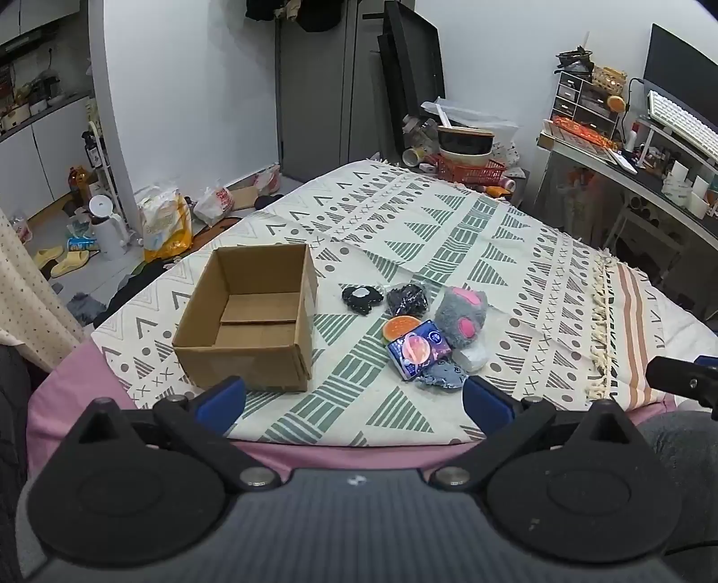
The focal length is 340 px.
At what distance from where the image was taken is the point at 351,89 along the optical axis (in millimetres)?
1306

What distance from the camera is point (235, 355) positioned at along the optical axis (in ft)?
1.12

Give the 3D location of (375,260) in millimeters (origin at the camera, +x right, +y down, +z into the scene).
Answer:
(34, -67, 582)

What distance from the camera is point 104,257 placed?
1.24 meters

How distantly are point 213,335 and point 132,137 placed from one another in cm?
114.3

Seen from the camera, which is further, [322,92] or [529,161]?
[322,92]

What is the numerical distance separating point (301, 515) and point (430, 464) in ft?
1.08

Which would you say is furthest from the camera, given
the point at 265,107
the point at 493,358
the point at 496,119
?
the point at 265,107

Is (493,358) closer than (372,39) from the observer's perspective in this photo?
Yes

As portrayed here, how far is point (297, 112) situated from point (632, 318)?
1706 mm

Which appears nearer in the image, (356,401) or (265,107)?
(356,401)

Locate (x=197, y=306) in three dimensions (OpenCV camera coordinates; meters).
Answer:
(-0.210, 0.011, 0.409)

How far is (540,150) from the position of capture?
2.227 feet

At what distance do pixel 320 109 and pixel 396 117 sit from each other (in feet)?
2.35

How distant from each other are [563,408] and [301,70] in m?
1.73

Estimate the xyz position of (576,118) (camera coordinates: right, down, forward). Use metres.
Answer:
(0.680, -0.557, 0.749)

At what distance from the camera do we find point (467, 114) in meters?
0.87

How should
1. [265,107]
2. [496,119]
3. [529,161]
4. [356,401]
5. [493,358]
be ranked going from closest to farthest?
[356,401]
[493,358]
[496,119]
[529,161]
[265,107]

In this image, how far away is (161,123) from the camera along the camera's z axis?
1096mm

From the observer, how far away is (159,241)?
3.937ft

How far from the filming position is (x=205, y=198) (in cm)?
139.0

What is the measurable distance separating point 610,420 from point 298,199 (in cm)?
75.9

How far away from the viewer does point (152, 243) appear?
3.894 feet
